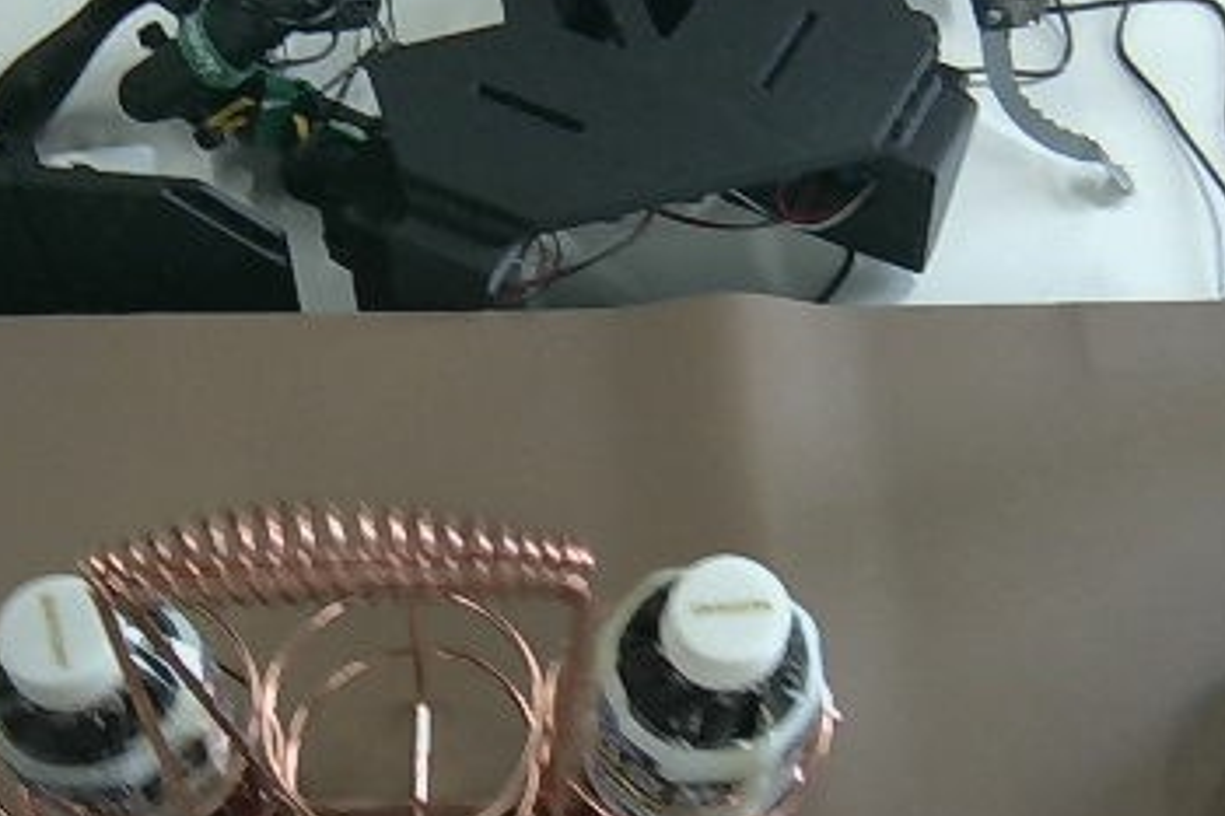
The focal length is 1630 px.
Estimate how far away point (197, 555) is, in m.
0.299
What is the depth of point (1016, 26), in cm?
85.7
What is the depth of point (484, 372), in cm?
68.4
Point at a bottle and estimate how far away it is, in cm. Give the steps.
Position in the image: (712, 674)
Endpoints: (600, 687), (823, 710)
Size in the image = sqrt((823 - 600)^2 + (710 - 687)^2) = 224 px
Actual size ≈ 6.0 cm
Distance = focal length * actual size / size in the image = 1630 * 6.0 / 224 = 43.7 cm
